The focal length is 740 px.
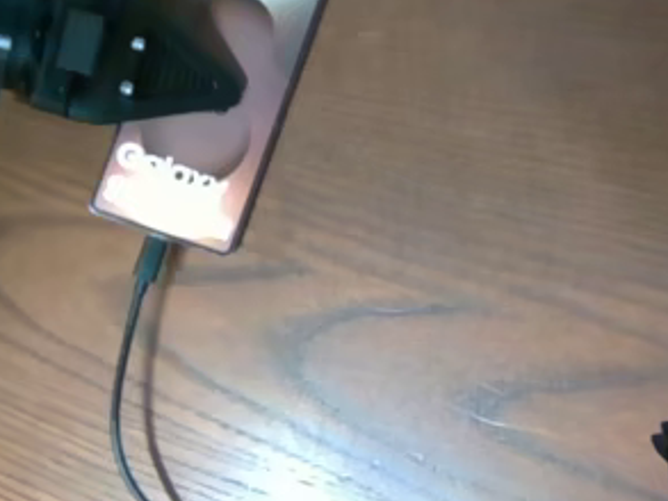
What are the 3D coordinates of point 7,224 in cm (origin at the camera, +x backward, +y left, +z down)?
(-42.7, 19.5, -1.6)

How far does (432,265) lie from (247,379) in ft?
0.363

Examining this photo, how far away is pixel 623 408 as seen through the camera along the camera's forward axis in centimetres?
34.1

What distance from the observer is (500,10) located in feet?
1.218

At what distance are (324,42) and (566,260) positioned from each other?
166 mm

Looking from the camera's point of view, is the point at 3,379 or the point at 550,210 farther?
the point at 3,379

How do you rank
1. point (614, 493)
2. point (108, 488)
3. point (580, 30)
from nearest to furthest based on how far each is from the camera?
point (614, 493), point (580, 30), point (108, 488)

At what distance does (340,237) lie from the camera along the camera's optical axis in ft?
1.245

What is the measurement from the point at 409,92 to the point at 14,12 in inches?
7.57

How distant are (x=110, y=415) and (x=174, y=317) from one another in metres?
0.064

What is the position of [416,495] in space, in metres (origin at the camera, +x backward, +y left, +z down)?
(-0.359, -0.038, 0.115)

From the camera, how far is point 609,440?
0.341m

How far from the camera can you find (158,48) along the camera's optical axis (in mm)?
330

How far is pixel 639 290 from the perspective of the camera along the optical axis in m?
0.344

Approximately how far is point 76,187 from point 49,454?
150mm

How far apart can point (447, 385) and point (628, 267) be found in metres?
0.098

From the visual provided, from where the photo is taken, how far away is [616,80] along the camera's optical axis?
35.5cm

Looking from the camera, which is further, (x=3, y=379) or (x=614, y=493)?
(x=3, y=379)

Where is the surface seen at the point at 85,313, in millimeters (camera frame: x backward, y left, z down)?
(-409, 140, 35)

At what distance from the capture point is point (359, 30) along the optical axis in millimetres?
388

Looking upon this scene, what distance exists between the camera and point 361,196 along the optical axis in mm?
379

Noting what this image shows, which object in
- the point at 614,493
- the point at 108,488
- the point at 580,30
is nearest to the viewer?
the point at 614,493
